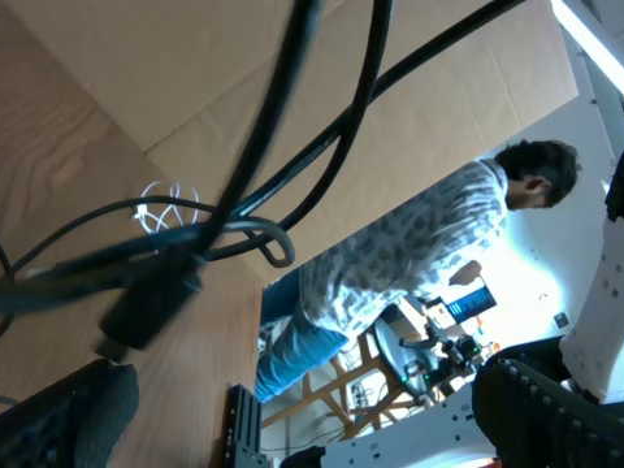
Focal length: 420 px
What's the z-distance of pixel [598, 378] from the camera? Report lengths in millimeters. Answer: Estimated at 354 mm.
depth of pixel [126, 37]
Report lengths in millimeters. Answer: 727 mm or so.
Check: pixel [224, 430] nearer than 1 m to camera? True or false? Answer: True.
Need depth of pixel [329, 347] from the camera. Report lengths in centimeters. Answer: It's roughly 149.0 cm from the lens.
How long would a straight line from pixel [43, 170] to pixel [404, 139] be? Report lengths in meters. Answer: Around 0.630 m, point to point.
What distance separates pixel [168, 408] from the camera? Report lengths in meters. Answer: It's 0.543 m away.
